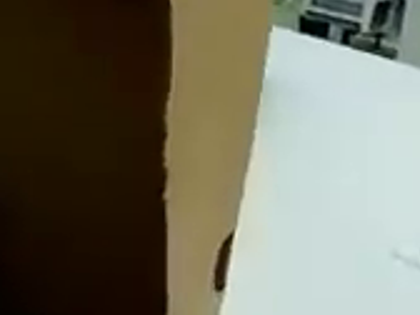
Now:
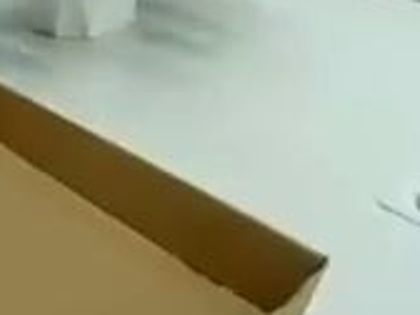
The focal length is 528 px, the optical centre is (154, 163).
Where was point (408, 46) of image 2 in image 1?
[417, 114]
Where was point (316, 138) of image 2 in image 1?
[335, 197]
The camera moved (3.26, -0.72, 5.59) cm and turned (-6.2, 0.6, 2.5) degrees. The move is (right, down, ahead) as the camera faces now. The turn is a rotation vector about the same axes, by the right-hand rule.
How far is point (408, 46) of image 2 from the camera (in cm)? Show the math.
Same point in image 1: (417, 114)
Lens distortion: too large to triangulate
Depth ~ 63.2 cm
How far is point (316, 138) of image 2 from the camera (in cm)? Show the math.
Same point in image 1: (335, 197)
Lens distortion: too large to triangulate
Depth ~ 43.3 cm
